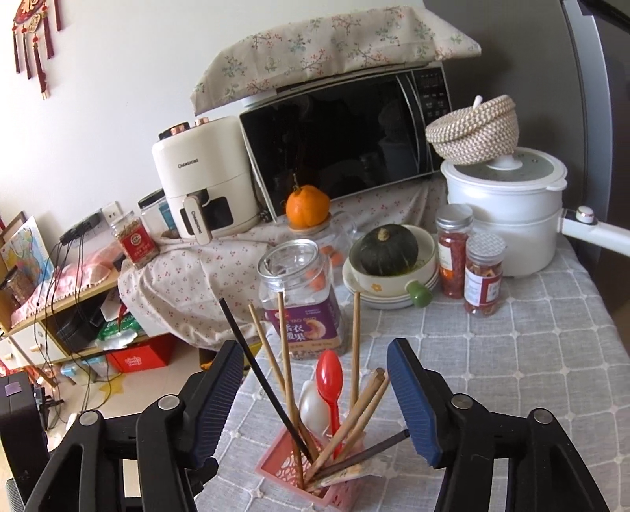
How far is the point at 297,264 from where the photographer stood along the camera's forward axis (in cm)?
38.5

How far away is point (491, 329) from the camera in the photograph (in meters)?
0.38

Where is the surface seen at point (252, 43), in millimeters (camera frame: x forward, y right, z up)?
(433, -124, 427)

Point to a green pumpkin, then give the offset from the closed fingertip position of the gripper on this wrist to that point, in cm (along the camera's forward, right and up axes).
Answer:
(390, 252), offset (32.4, 11.6, 5.6)

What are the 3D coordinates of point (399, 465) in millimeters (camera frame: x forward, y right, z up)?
(263, 94, -227)

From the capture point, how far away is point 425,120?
0.55 metres

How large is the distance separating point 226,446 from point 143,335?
0.62 metres

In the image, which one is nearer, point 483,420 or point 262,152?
point 483,420

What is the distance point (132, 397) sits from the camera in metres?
0.85

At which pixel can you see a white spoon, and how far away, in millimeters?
[313,406], 234 millimeters

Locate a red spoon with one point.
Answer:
[329,374]

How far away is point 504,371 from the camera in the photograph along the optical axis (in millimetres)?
312

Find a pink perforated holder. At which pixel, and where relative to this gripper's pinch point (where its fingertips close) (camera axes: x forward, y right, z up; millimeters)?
(288, 473), offset (113, -30, -177)

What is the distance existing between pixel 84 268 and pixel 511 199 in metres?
1.16

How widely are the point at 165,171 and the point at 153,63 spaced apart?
1.513ft

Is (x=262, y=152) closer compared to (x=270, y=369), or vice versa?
(x=270, y=369)

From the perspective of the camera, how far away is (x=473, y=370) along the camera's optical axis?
334 mm

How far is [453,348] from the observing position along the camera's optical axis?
0.38 m

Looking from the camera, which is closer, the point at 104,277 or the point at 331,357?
the point at 331,357

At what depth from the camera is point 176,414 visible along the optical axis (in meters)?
0.07

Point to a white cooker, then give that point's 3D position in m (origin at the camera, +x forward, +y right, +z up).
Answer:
(508,213), at (0.367, 0.291, 0.078)

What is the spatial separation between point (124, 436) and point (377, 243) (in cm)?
44.6
